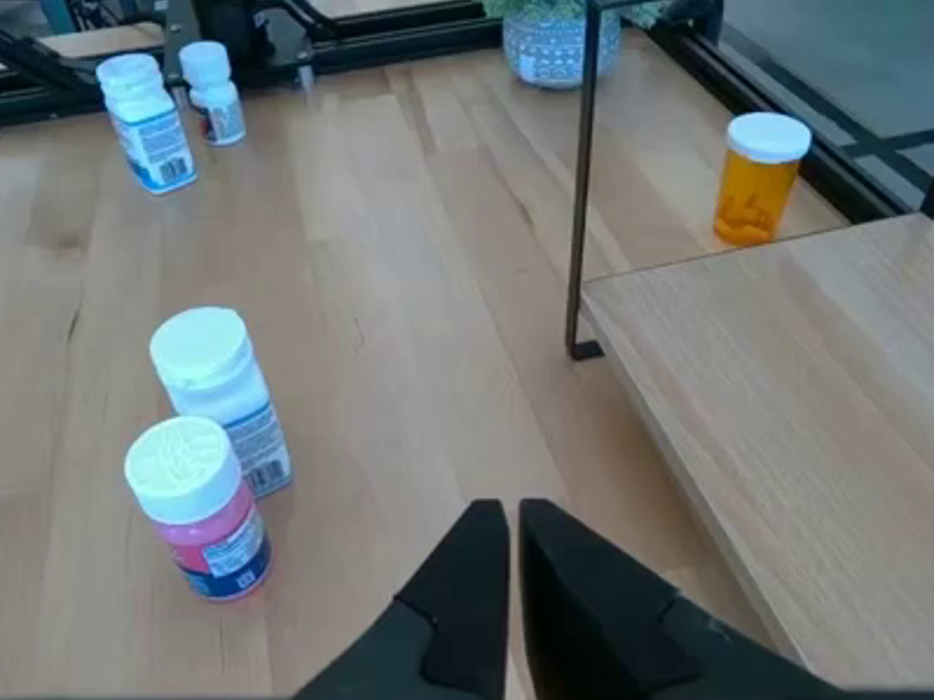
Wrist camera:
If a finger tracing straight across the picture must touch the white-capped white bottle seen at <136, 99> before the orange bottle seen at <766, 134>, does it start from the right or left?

Left.

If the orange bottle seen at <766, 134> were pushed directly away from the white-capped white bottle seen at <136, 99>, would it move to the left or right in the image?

Right.

